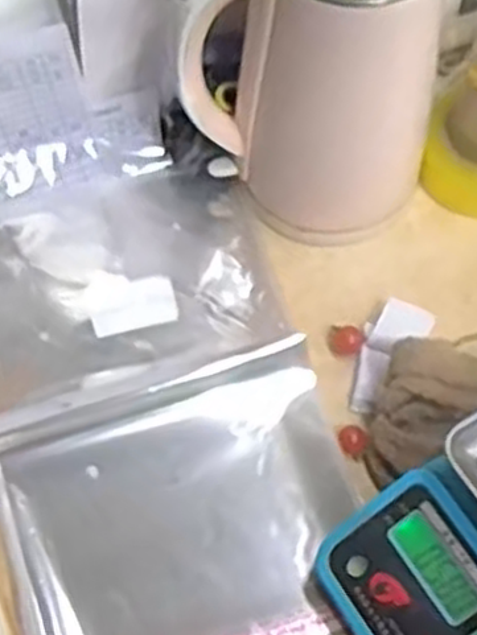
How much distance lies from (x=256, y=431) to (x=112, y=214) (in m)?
0.264

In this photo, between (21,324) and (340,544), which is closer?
(340,544)

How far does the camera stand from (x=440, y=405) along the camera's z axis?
2.099ft

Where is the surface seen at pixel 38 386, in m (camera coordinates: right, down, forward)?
(-0.156, 0.054, 0.692)

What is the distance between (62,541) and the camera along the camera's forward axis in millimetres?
630

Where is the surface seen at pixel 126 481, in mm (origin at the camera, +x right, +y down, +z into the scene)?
(-84, 122, 654)

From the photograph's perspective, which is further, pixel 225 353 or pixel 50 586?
pixel 225 353

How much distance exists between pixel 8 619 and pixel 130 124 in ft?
1.446

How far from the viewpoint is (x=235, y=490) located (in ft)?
2.124

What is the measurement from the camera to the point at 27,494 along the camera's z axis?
0.645m

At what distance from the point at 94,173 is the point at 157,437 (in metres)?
0.267

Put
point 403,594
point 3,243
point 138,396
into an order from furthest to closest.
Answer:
point 3,243, point 138,396, point 403,594

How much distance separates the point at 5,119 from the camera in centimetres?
76.0

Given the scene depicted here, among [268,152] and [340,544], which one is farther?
[268,152]

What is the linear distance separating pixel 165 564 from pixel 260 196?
0.314m

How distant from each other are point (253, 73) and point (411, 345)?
229 mm

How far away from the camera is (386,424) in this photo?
0.649 meters

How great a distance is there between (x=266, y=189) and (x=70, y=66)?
0.594 ft

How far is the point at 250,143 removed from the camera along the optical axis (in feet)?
2.386

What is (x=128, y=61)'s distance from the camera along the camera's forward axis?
0.753m

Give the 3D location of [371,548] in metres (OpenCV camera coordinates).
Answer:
(0.088, 0.152, 0.572)

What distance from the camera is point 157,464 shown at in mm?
660

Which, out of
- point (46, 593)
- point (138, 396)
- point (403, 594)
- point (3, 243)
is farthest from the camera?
point (3, 243)
